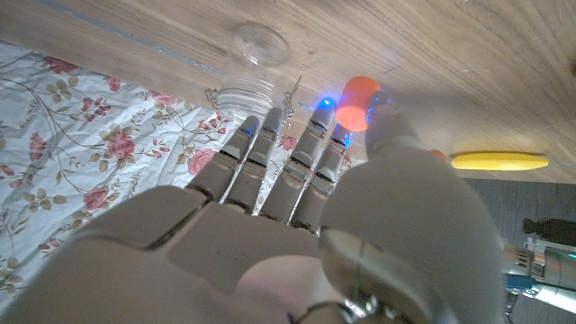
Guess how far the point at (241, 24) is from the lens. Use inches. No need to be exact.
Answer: 9 inches.
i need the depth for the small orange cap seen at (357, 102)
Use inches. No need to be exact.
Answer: 5 inches.
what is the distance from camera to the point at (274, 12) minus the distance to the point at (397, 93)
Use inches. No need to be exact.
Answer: -4 inches.
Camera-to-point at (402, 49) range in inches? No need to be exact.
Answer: 8 inches.
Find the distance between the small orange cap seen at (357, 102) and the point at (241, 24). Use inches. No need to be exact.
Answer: 7 inches.
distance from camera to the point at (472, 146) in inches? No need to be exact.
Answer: 17 inches.
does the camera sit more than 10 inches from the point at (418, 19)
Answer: Nope.
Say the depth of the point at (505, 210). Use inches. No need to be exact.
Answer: 53 inches.
